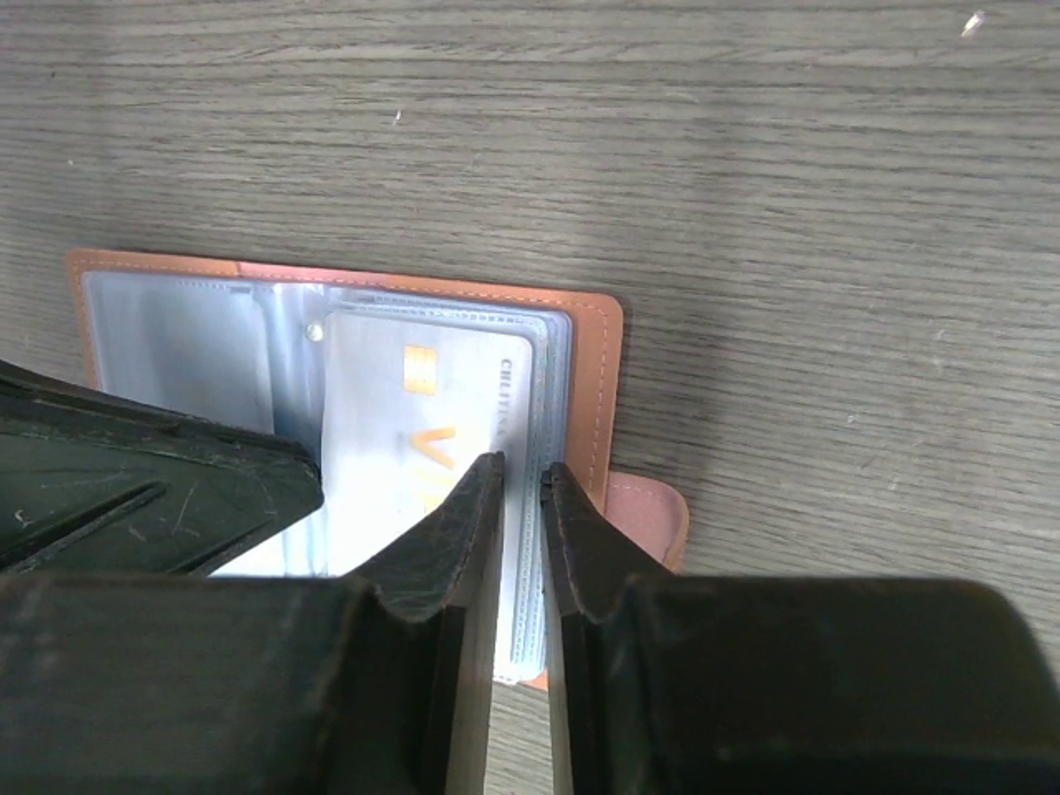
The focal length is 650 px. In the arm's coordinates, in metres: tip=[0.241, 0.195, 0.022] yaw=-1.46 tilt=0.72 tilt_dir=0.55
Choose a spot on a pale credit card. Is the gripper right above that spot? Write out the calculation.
Pale credit card: pixel (424, 396)
Where the gripper would land: (520, 474)
Offset right in the image ≈ -0.023 m
Offset up in the image ≈ 0.017 m
Image right, in the arm's axes = (cos(yaw), sin(yaw)) = (cos(-1.46), sin(-1.46)) = (0.111, -0.994)
Image up, in the arm's axes = (-sin(yaw), cos(yaw)) = (0.994, 0.111)
Move = offset right * image right + offset up * image up = -0.023 * (0.111, -0.994) + 0.017 * (0.994, 0.111) = (0.014, 0.025) m
Goal = tip + move = (0.241, 0.195) + (0.014, 0.025) = (0.255, 0.220) m
Distance to move = sqrt(0.014^2 + 0.025^2) = 0.029 m
Lined up (within 0.02 m)? 0.029 >= 0.02, so no
